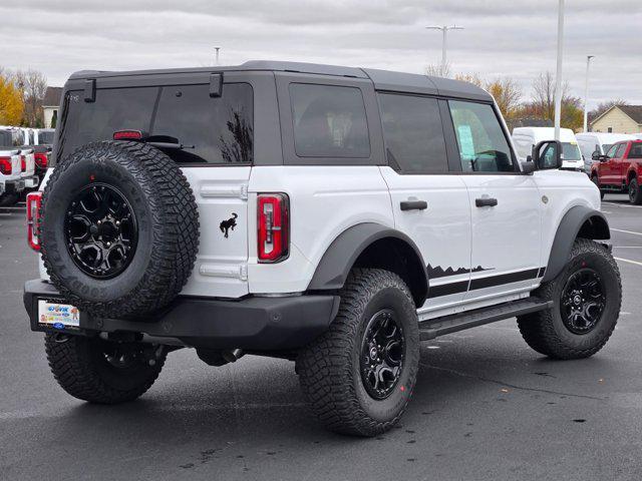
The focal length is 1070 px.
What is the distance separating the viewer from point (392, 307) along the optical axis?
573 cm

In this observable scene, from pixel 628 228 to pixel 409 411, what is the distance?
54.7ft

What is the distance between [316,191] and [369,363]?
0.98 m

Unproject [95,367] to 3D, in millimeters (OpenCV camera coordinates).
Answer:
(-1307, 737, 6199)

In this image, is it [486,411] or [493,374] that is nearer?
[486,411]

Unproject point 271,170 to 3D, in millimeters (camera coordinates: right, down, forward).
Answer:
(-240, -337, 5168)

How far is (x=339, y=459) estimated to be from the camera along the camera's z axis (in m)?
5.23

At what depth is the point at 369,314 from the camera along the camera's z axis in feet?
18.2

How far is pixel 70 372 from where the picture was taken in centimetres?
614

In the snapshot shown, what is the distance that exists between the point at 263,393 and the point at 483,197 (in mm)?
1845

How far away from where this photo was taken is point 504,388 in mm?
6848

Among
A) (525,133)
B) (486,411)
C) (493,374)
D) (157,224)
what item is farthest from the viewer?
(525,133)

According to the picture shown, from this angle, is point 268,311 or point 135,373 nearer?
point 268,311

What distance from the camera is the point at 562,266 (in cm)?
750

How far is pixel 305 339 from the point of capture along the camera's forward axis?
522cm

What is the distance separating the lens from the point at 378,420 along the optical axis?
219 inches

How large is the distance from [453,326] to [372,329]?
3.03ft

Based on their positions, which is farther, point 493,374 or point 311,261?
point 493,374

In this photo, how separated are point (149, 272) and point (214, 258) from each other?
0.38m

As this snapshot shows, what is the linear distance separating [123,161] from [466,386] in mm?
2948

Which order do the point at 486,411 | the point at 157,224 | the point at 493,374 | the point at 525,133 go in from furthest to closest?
the point at 525,133
the point at 493,374
the point at 486,411
the point at 157,224

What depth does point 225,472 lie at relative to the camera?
197 inches

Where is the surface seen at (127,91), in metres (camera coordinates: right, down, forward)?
(-1.04, -0.80, 5.77)
